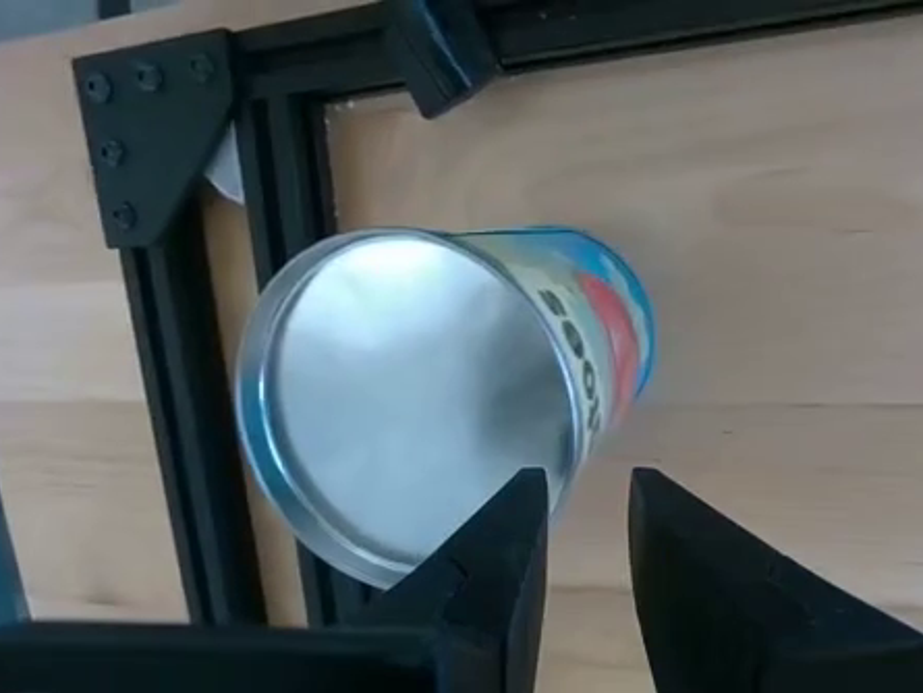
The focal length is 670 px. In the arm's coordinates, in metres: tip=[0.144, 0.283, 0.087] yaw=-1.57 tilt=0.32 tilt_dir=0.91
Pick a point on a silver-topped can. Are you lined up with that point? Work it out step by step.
Silver-topped can: at (444, 364)
Going straight down, the gripper lands at: (640, 394)
Offset right in the picture ≈ -0.026 m
Offset up in the picture ≈ 0.020 m
Picture right, in the arm's axes = (cos(yaw), sin(yaw)) = (cos(-1.57), sin(-1.57)) = (0.001, -1.000)
Picture up, in the arm's axes = (-sin(yaw), cos(yaw)) = (1.000, 0.001)
Move = offset right × picture right + offset up × picture up = -0.026 × (0.001, -1.000) + 0.020 × (1.000, 0.001) = (0.020, 0.026) m
Target = tip + move = (0.144, 0.283) + (0.020, 0.026) = (0.164, 0.309) m
Length of the move = √(0.020² + 0.026²) = 0.033 m
Lined up (within 0.02 m)? 0.033 ≥ 0.02, so no
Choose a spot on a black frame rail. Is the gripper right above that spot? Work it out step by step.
Black frame rail: at (256, 79)
Going straight down, the gripper lands at: (640, 394)
Offset right in the picture ≈ -0.116 m
Offset up in the picture ≈ 0.095 m
Picture right, in the arm's axes = (cos(yaw), sin(yaw)) = (cos(-1.57), sin(-1.57)) = (0.001, -1.000)
Picture up, in the arm's axes = (-sin(yaw), cos(yaw)) = (1.000, 0.001)
Move = offset right × picture right + offset up × picture up = -0.116 × (0.001, -1.000) + 0.095 × (1.000, 0.001) = (0.095, 0.116) m
Target = tip + move = (0.144, 0.283) + (0.095, 0.116) = (0.239, 0.399) m
Length of the move = √(0.095² + 0.116²) = 0.150 m
Lined up (within 0.02 m)? 0.150 ≥ 0.02, so no
